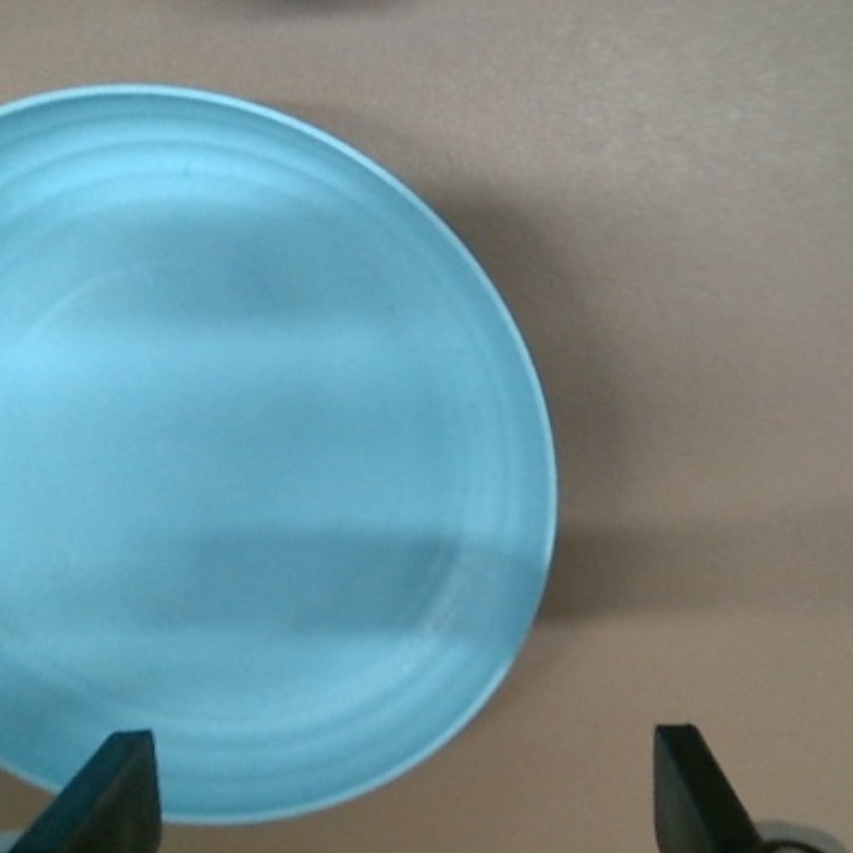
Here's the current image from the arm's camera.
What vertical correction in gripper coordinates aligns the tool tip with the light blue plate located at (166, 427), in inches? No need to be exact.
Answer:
up by 2
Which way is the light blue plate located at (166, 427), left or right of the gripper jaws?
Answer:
left
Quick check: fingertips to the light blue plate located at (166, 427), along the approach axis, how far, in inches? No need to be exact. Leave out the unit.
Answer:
3
